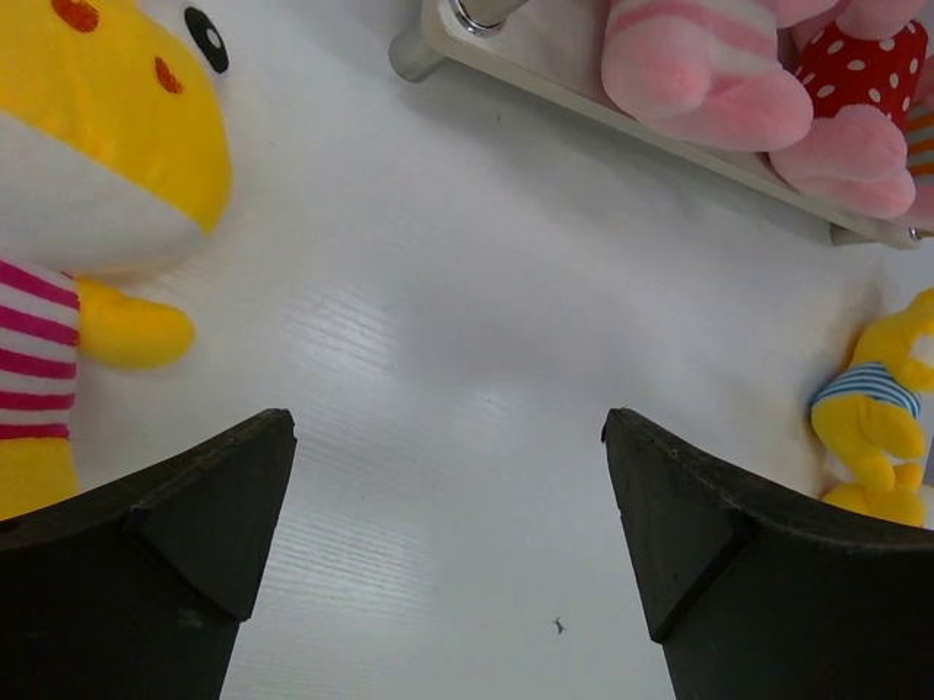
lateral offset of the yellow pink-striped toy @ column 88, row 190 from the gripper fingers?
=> 106 mm left
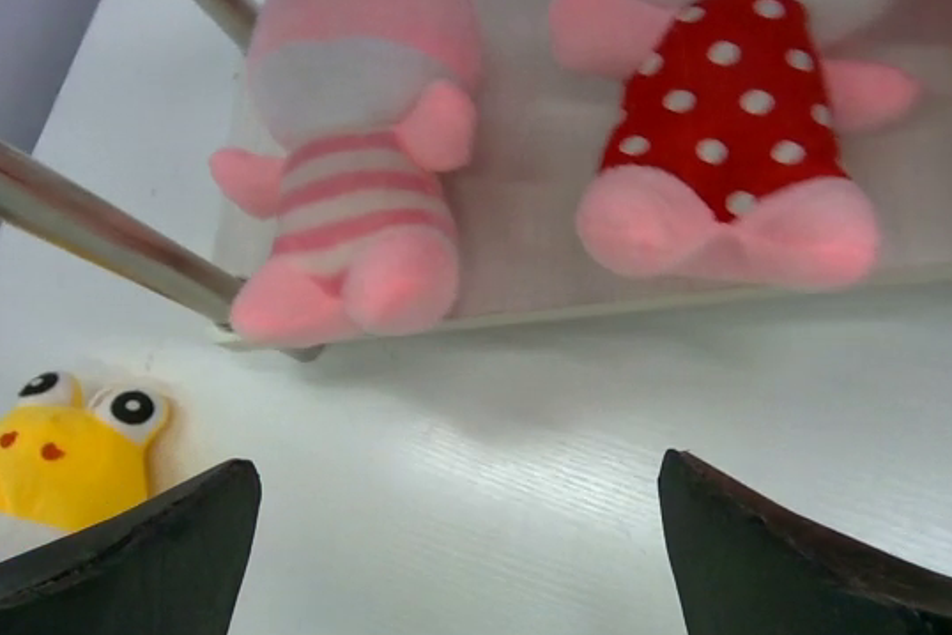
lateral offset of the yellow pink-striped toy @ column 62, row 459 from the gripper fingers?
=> 221 mm left
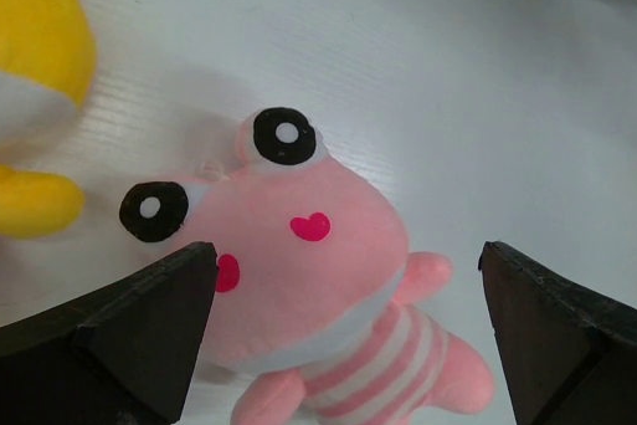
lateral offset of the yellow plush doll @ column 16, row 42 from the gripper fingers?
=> 108 mm left
